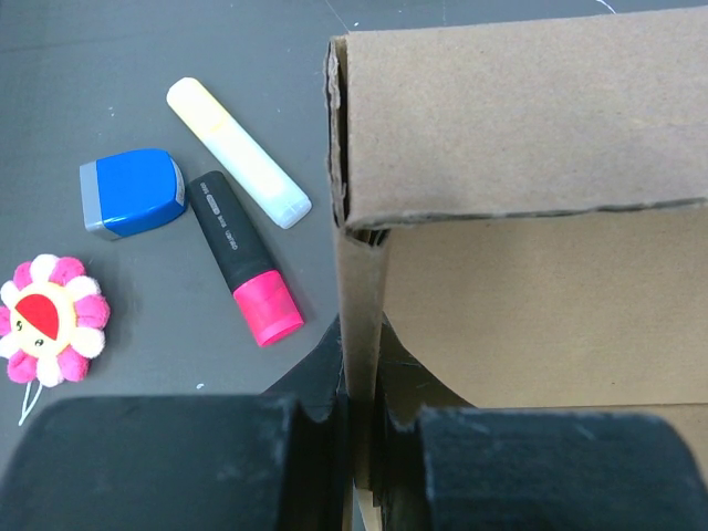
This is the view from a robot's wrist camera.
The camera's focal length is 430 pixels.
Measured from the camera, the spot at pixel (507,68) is 71 mm away.
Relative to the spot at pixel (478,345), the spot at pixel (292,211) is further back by 75 mm.
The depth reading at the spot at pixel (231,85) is 276 mm.
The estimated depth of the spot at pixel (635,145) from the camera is 63 mm.
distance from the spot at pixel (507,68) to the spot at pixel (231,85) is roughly 246 mm
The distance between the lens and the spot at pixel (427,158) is 64 mm.
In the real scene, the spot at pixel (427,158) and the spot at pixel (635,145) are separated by 31 mm, point to point.
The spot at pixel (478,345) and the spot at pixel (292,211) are 127 mm apart.
